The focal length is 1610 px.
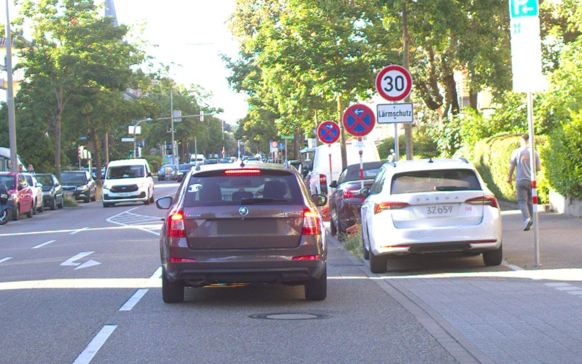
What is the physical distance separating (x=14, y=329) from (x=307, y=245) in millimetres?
3000

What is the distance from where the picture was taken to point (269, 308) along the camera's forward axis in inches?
643

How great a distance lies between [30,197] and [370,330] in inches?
1473

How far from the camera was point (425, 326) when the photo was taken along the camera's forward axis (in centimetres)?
1443

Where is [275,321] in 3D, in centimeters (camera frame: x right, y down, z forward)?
(-14, 129, 1502)

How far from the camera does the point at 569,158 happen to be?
33.6 metres

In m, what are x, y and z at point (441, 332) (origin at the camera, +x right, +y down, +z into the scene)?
(1.30, 1.29, 13.92)

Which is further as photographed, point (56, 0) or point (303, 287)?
point (56, 0)

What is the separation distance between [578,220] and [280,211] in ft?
58.9

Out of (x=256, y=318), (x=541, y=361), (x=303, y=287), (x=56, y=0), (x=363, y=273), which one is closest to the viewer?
(x=541, y=361)

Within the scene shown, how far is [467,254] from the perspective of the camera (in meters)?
21.6

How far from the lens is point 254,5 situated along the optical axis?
49288 millimetres

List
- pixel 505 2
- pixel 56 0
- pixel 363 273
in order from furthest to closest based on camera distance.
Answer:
pixel 56 0 > pixel 505 2 > pixel 363 273

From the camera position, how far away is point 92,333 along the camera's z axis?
14.2 metres

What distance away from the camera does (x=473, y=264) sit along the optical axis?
22.3m

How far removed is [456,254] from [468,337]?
8.15 metres

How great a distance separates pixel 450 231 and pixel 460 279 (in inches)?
32.7

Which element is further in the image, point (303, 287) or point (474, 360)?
point (303, 287)

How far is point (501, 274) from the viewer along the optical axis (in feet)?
66.1

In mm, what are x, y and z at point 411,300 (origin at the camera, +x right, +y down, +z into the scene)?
(1280, 1253, 17095)

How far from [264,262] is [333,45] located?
25.9 meters

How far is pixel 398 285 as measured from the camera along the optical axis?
63.6 ft

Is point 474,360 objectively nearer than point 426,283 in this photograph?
Yes
